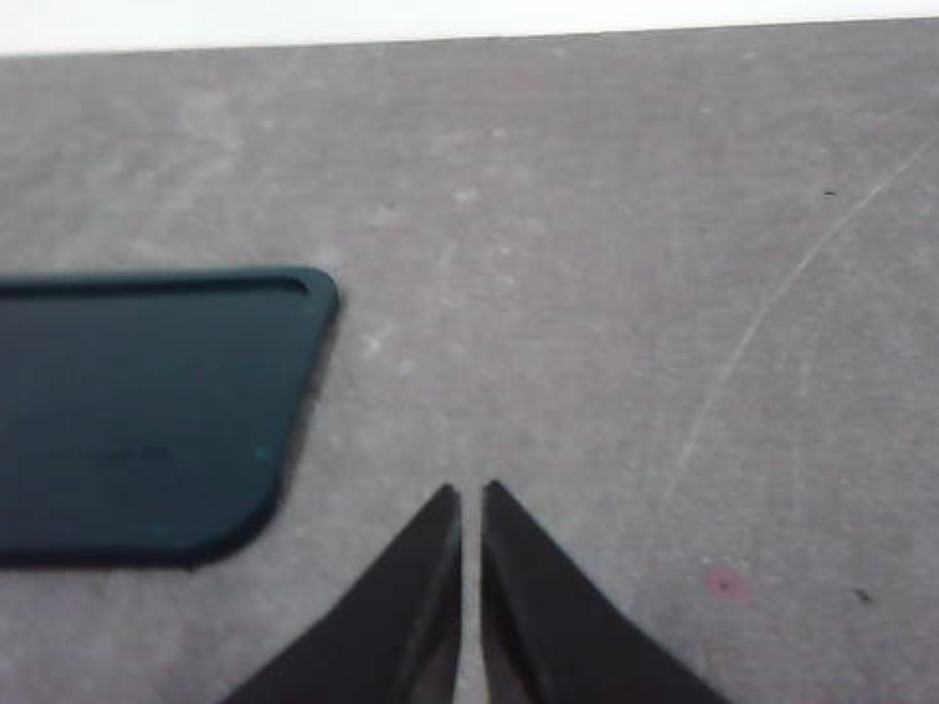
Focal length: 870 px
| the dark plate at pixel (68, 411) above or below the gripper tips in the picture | Above. |
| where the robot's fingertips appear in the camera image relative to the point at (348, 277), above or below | Below. |
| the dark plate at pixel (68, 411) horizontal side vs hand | Left. |
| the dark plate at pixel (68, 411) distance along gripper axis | 18.7cm. |
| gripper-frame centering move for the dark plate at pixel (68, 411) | Left: 15.0cm and down: 8.4cm. |
